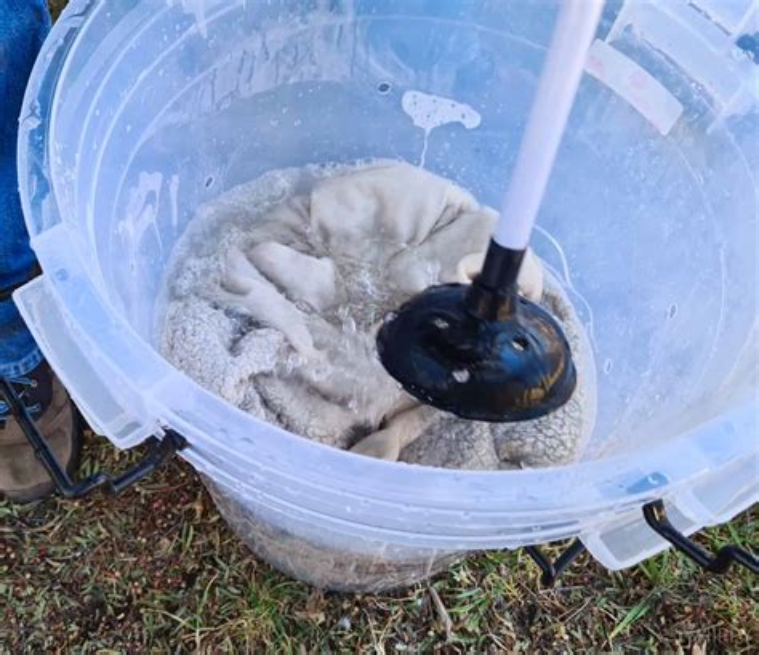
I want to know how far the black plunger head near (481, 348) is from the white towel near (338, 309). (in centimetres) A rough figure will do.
29 centimeters
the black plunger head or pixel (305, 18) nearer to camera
the black plunger head
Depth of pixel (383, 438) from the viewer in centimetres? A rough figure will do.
110 centimeters
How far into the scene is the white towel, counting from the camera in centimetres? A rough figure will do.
120 centimeters
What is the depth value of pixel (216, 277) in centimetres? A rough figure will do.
119 centimeters
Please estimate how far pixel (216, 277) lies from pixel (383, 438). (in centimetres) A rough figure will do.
21 centimeters
